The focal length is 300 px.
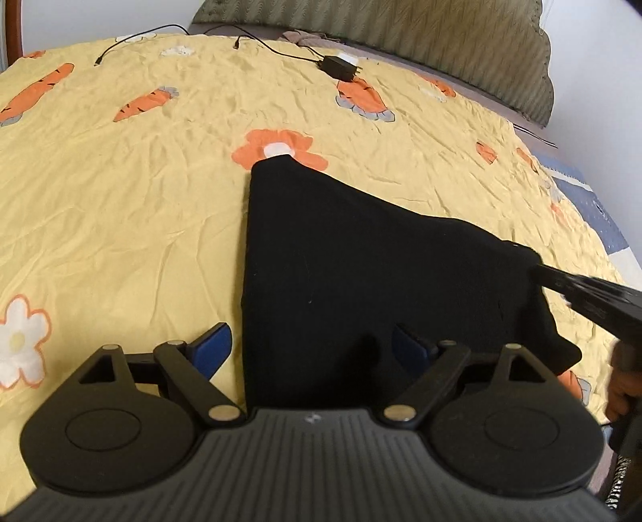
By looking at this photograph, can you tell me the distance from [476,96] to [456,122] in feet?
2.830

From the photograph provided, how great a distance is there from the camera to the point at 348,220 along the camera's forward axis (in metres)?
0.243

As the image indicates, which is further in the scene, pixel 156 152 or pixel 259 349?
pixel 156 152

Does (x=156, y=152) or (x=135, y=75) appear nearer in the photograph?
(x=156, y=152)

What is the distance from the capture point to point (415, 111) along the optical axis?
495mm

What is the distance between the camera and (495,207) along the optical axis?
1.181 ft

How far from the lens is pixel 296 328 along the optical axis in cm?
17.8

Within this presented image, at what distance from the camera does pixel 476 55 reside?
1.038 m

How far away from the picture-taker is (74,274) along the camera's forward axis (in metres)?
0.159

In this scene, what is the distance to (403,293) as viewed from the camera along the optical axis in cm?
21.6

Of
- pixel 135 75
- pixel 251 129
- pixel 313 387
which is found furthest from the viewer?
pixel 135 75

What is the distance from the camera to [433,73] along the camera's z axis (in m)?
1.089

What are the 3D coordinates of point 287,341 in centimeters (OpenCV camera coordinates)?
(-1.5, 5.1, 17.2)

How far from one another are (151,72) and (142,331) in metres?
0.424

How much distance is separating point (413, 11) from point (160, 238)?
4.131 feet

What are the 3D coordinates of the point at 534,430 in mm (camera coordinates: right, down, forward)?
(49, 39, 43)

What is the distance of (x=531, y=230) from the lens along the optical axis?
358 millimetres

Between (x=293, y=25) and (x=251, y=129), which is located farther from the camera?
(x=293, y=25)

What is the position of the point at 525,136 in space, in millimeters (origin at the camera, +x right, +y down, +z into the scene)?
(903, -503, 959)

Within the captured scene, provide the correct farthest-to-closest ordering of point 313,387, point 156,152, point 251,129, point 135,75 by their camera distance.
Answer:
point 135,75
point 251,129
point 156,152
point 313,387

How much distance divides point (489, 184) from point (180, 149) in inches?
16.70

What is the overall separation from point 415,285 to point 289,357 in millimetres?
116

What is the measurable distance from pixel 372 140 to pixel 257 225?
0.752 feet
